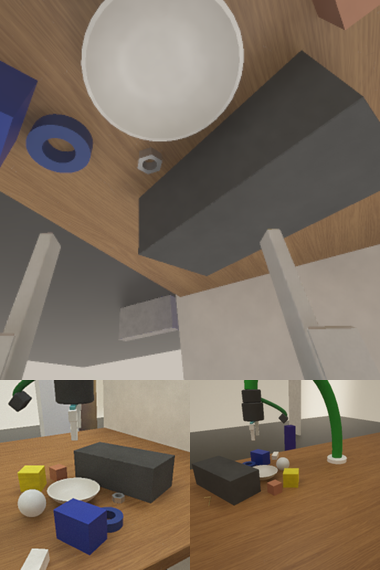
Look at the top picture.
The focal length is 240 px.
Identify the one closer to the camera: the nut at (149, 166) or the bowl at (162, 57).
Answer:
That's the bowl.
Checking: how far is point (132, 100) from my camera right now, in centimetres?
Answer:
The depth is 21.5cm.
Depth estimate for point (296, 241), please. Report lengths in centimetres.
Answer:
48.1cm, roughly.
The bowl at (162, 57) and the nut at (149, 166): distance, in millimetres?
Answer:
About 119mm.
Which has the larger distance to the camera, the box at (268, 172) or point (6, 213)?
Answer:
I'd go with point (6, 213).
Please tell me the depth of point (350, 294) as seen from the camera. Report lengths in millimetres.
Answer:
It's about 506mm away.
